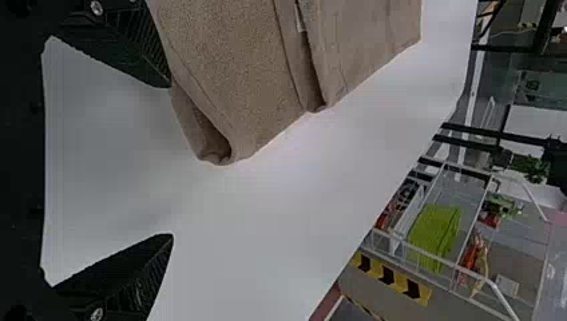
Can you tell how far the small white tag at [300, 18] is from the camera? No need to be exact. Answer: 31cm
Determine the distance from the small white tag at [300, 18] to the surface at [341, 18]. No need to be exact. Answer: 8cm
Find the depth of the surface at [551, 244]. No need to be exact. Answer: 162cm
Measure the surface at [76, 269] to the surface at [551, 244], straight line. No need to be exact. Answer: 220cm
How far off is the surface at [371, 206] from whoever took this picture? No need to be exact. Answer: 63cm
Distance from the surface at [371, 206] to the surface at [166, 48]? No need to be exact. Answer: 53cm
As seen in the photo, which lies farther from the camera: the surface at [166, 48] or the surface at [506, 31]? Answer: the surface at [506, 31]
